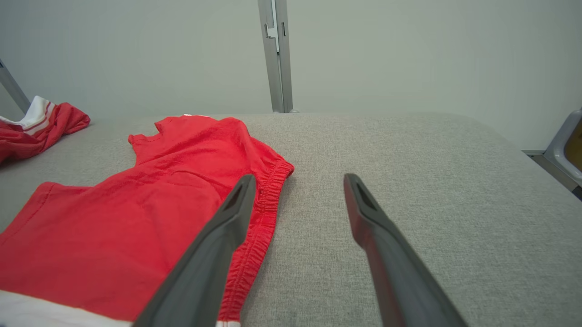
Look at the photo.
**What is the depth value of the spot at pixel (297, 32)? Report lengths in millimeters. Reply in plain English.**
The z-distance from the camera to the spot at pixel (297, 32) is 596 mm.

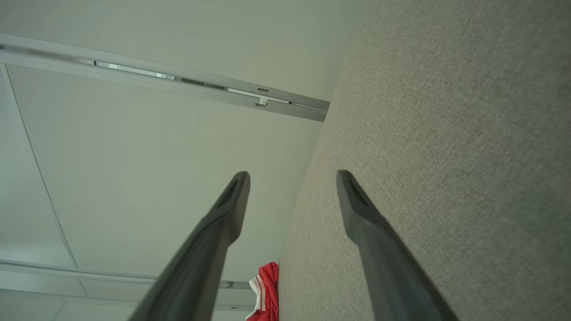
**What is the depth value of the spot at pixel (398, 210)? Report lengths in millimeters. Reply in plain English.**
The z-distance from the camera to the spot at pixel (398, 210) is 186 mm.

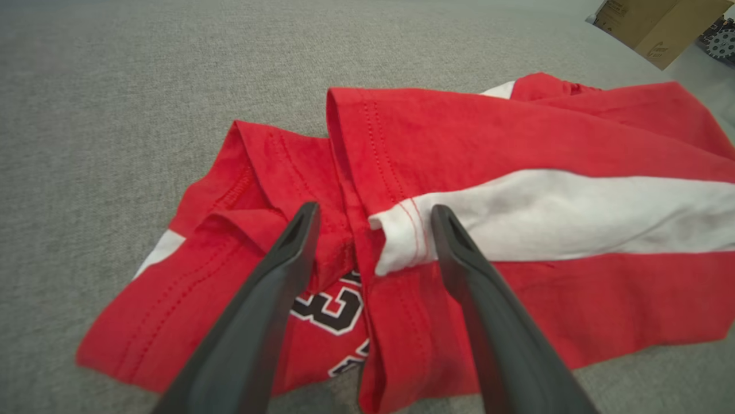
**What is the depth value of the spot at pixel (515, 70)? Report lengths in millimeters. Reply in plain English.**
The z-distance from the camera to the spot at pixel (515, 70) is 231 mm.

